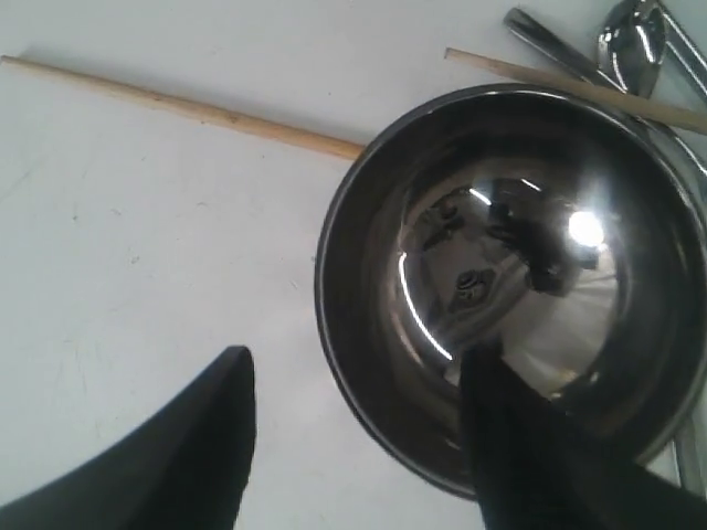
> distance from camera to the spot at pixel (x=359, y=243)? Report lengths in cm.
17.5 centimetres
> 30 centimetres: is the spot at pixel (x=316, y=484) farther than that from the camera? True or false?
false
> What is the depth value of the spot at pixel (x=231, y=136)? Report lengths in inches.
8.7 inches
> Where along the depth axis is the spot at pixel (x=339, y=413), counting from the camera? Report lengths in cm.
20.9 centimetres
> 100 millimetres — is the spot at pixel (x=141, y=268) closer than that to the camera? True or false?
false
